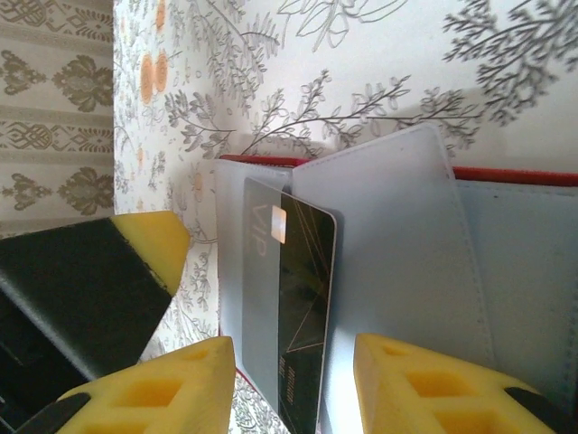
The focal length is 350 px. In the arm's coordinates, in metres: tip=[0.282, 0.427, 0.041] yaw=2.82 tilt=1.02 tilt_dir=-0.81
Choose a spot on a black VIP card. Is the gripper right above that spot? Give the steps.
Black VIP card: at (290, 235)
Spot straight below the gripper: (352, 334)
Offset right in the picture ≈ -0.025 m
Offset up in the picture ≈ 0.028 m
Picture right, in the arm's axes = (cos(yaw), sin(yaw)) = (cos(2.82), sin(2.82)) = (-0.949, 0.316)
Picture up, in the arm's axes = (-sin(yaw), cos(yaw)) = (-0.316, -0.949)
Move = offset right × picture right + offset up × picture up = -0.025 × (-0.949, 0.316) + 0.028 × (-0.316, -0.949) = (0.015, -0.034) m
Goal = tip + move = (0.282, 0.427) + (0.015, -0.034) = (0.297, 0.393) m
Distance to move = √(0.015² + (-0.034)²) = 0.037 m
Lined up (within 0.02 m)? 0.037 ≥ 0.02, so no
